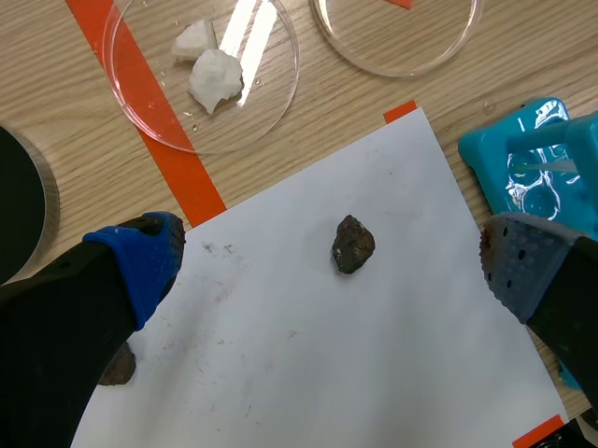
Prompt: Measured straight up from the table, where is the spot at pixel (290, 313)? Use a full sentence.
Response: The spot at pixel (290, 313) is 0.0in above the table.

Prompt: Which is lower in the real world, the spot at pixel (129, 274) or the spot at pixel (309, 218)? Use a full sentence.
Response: Of the spot at pixel (129, 274) and the spot at pixel (309, 218), the spot at pixel (309, 218) is lower.

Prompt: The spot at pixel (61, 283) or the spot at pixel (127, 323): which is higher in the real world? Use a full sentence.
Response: Of the spot at pixel (61, 283) and the spot at pixel (127, 323), the spot at pixel (61, 283) is higher.

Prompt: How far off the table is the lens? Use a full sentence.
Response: The camera is 7.6in above the table.

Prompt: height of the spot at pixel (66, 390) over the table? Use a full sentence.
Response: Measured up from the table, the spot at pixel (66, 390) is at 4.7in.

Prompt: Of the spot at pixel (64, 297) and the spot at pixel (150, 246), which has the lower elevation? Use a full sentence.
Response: Of the spot at pixel (64, 297) and the spot at pixel (150, 246), the spot at pixel (150, 246) is lower.

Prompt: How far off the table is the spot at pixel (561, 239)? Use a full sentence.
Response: Measured up from the table, the spot at pixel (561, 239) is at 4.9in.

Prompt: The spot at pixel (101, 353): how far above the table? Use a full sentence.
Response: Relative to the table, the height of the spot at pixel (101, 353) is 4.3in.

